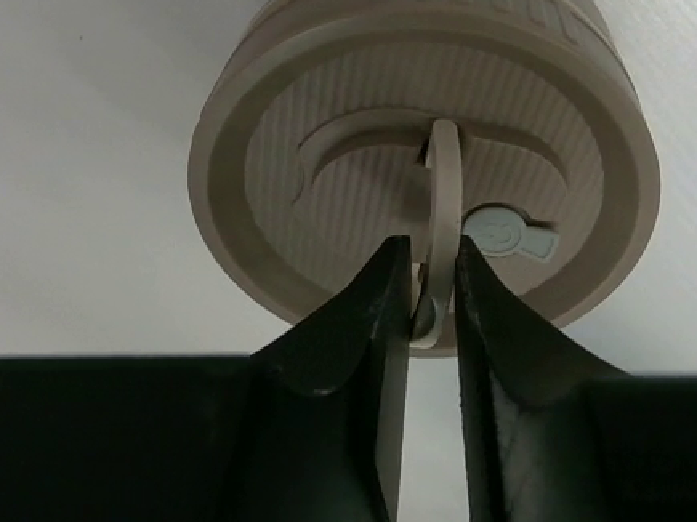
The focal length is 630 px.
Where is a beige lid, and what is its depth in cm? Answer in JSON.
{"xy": [422, 23], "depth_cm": 12.6}
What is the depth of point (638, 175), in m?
0.151
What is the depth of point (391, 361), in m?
0.095
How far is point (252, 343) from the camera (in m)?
0.303
